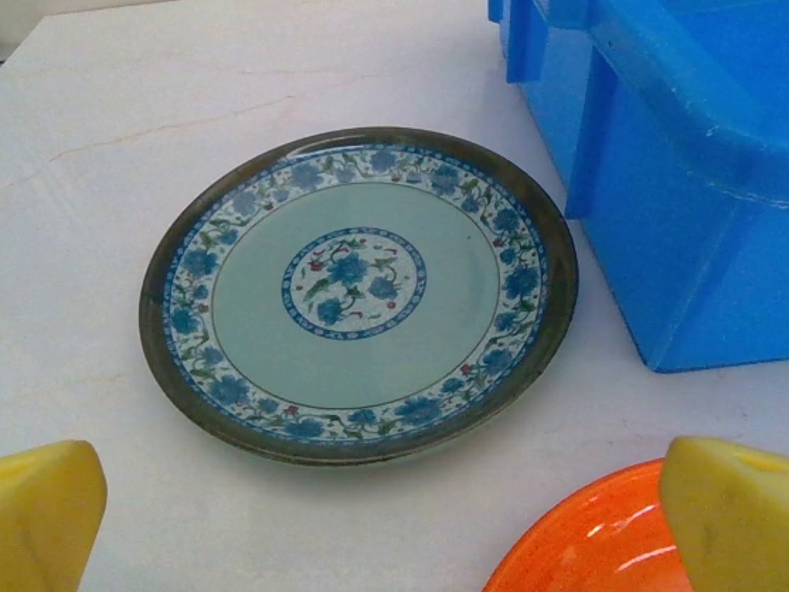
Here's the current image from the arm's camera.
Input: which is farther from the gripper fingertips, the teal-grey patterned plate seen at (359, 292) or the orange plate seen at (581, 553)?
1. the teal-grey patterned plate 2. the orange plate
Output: 1.
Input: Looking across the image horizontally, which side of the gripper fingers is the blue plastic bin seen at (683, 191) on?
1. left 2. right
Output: 2.
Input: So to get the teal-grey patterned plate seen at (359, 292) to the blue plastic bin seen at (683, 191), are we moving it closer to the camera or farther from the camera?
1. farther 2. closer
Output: 2.
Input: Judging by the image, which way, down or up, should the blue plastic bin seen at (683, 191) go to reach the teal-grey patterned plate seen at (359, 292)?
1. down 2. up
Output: 1.
